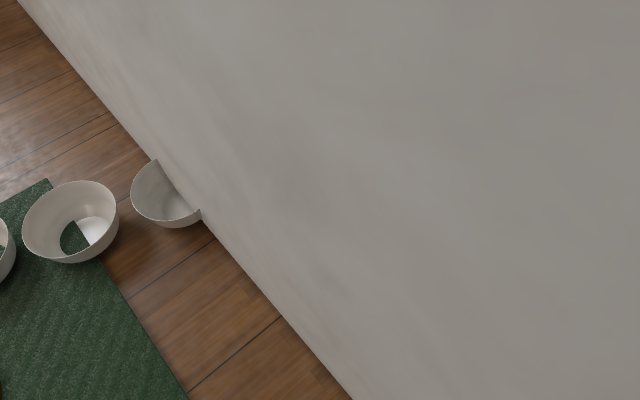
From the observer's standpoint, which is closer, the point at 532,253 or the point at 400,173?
the point at 532,253

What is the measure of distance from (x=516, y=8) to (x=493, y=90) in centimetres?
6.1

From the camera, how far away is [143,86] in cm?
129.7

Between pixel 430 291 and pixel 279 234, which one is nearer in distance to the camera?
pixel 430 291

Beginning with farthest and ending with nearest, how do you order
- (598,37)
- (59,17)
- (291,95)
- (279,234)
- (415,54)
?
(59,17) → (279,234) → (291,95) → (415,54) → (598,37)

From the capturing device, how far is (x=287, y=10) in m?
0.458

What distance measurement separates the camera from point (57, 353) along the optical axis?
1.710m

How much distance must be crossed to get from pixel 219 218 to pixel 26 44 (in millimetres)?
2203

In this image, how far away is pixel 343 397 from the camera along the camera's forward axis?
1.613m

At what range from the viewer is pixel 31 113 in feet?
8.096

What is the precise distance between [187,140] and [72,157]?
54.18 inches

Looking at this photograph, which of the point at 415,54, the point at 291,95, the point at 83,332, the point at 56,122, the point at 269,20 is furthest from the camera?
the point at 56,122

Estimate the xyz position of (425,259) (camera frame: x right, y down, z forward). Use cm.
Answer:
(12.9, 7.3, 53.6)

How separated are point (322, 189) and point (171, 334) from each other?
1361 millimetres

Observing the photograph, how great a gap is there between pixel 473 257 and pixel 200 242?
169.0cm

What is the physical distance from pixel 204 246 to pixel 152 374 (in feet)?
1.839

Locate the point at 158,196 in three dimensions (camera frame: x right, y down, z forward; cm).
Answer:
(-76.9, -1.7, 209.6)

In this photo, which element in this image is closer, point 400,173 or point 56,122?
point 400,173

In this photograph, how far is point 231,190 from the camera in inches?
46.23

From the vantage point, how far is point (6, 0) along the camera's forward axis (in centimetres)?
309.6

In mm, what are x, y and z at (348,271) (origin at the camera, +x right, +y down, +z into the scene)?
(52, 129, 795)

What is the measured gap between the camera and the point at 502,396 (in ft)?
1.935

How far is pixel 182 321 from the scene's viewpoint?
1.786m
